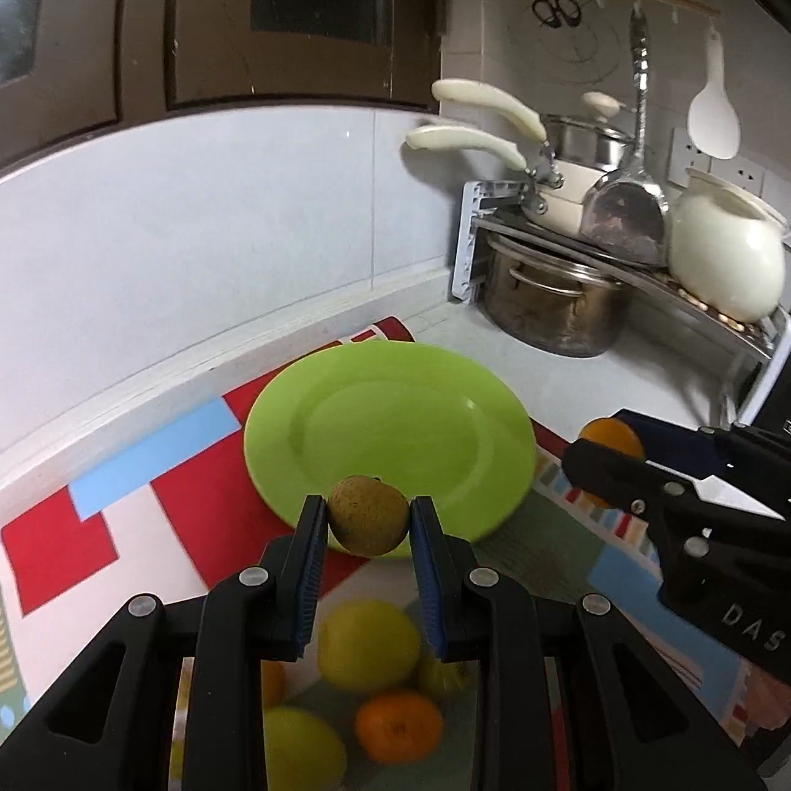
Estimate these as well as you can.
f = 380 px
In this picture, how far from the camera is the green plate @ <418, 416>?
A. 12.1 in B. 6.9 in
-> A
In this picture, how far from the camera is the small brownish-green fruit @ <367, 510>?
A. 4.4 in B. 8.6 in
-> A
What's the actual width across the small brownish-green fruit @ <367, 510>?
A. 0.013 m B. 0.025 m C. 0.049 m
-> B
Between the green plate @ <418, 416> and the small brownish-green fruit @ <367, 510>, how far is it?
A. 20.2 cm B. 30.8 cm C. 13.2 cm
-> A
